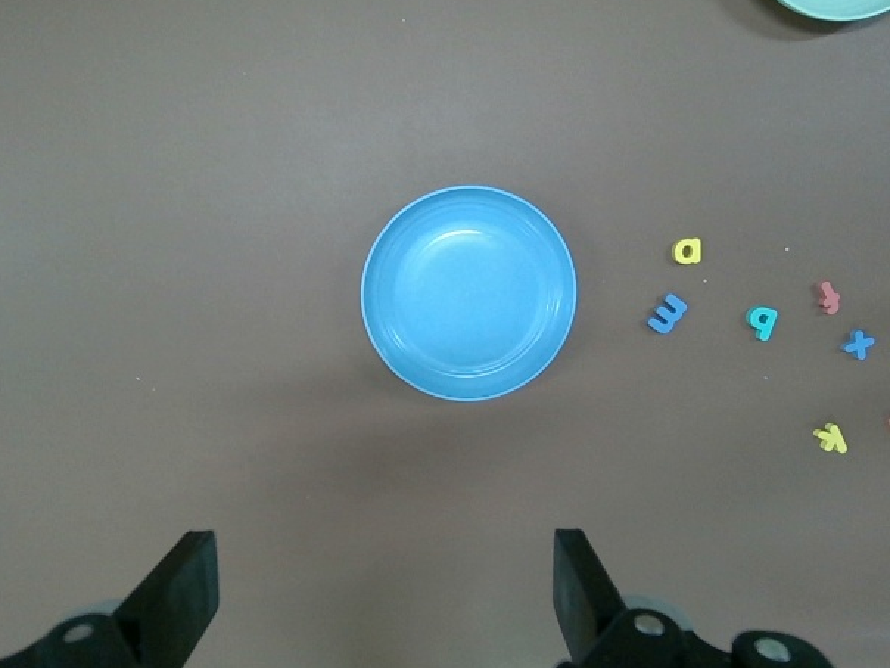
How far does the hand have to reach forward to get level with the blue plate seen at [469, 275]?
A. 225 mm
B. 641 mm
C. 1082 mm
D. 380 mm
D
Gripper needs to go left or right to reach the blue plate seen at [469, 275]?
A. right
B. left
A
